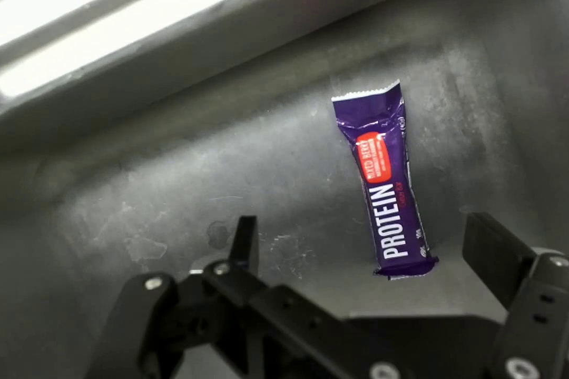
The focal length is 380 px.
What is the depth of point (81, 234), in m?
0.319
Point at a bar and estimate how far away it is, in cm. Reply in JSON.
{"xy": [387, 205], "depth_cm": 27.7}
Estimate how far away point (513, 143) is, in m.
0.267
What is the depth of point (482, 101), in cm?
26.5
